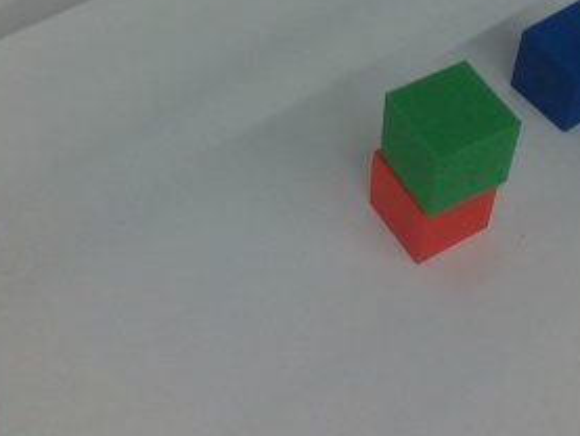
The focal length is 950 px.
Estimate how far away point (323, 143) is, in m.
0.578
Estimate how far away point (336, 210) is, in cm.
54.6
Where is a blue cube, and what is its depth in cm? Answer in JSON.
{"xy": [576, 53], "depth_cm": 55.5}
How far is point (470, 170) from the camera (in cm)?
46.9
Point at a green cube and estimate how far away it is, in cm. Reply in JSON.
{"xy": [451, 126], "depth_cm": 45.9}
